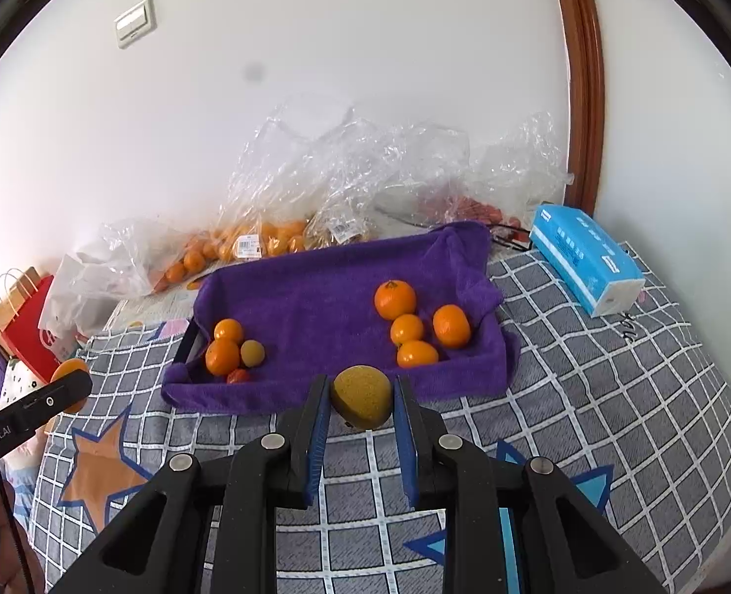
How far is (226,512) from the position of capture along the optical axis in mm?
47

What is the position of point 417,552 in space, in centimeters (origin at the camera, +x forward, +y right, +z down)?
(14.7, 3.5, 16.9)

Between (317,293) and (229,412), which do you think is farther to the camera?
(317,293)

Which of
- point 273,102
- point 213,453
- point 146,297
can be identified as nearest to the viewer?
point 213,453

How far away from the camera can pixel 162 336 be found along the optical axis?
0.357 m

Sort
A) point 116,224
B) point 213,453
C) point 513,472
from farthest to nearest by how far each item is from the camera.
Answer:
1. point 116,224
2. point 213,453
3. point 513,472

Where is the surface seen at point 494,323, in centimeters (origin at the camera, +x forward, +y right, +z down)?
(25.7, 11.7, 2.3)

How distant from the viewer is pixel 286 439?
0.246 ft

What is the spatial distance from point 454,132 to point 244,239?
0.348 metres

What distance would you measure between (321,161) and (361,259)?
176 millimetres

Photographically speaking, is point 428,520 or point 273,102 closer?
point 428,520

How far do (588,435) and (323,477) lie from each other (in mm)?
216

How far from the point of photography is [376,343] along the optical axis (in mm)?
298

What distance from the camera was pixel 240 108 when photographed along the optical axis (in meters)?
0.405

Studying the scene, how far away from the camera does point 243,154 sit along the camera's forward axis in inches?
15.37

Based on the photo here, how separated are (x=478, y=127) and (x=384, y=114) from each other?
16.8 centimetres

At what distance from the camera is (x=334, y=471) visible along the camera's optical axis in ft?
0.687

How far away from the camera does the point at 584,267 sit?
0.271 metres

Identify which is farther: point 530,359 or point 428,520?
point 530,359

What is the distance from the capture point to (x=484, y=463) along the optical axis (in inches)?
2.56

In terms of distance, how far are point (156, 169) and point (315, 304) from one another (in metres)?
0.431

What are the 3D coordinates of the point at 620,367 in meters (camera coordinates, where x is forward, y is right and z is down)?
(0.214, 0.251, 0.067)

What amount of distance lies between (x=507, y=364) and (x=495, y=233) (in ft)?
0.730
